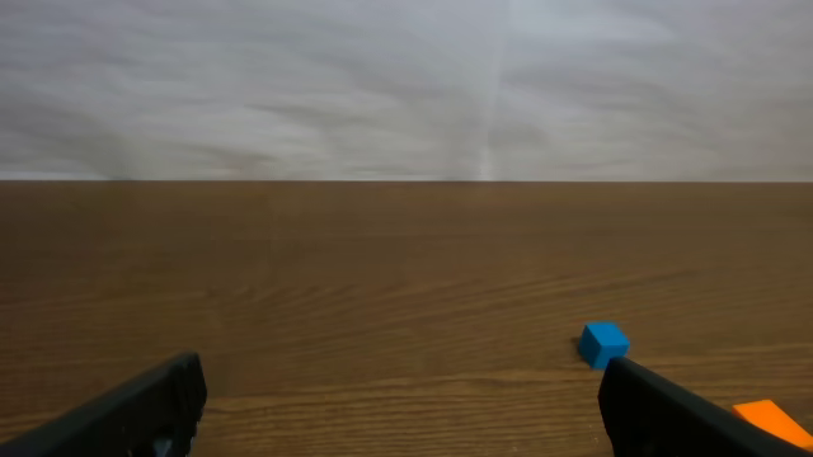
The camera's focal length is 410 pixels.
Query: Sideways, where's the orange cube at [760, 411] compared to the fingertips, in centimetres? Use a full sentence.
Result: Seen from the wrist camera, the orange cube at [760, 411] is offset from the fingertips by 25.6 centimetres to the right.
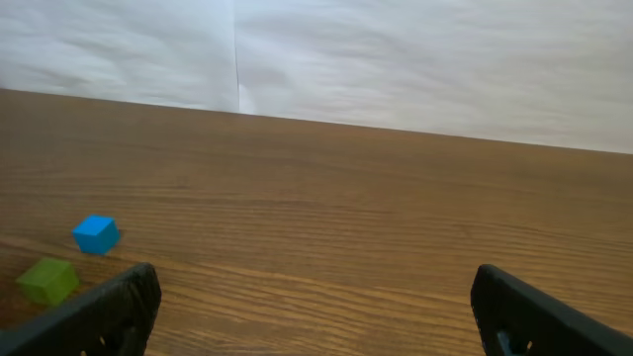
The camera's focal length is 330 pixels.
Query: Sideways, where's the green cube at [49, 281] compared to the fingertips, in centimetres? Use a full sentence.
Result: Seen from the wrist camera, the green cube at [49, 281] is offset from the fingertips by 21.6 centimetres to the left.
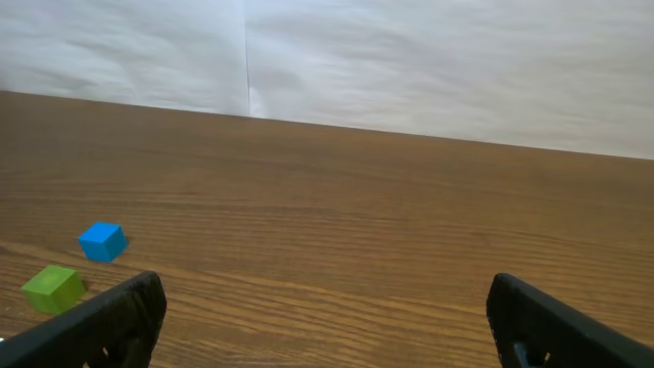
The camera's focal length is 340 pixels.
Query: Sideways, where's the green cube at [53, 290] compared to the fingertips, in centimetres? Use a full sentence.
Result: Seen from the wrist camera, the green cube at [53, 290] is offset from the fingertips by 21.5 centimetres to the left.
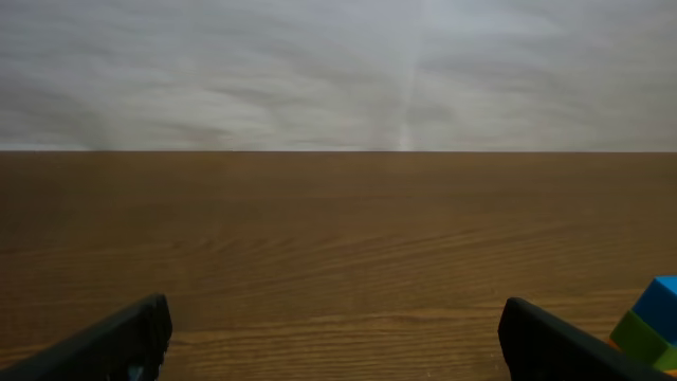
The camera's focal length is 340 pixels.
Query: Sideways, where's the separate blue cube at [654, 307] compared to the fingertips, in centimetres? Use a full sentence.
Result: Seen from the wrist camera, the separate blue cube at [654, 307] is offset from the fingertips by 21.9 centimetres to the right.
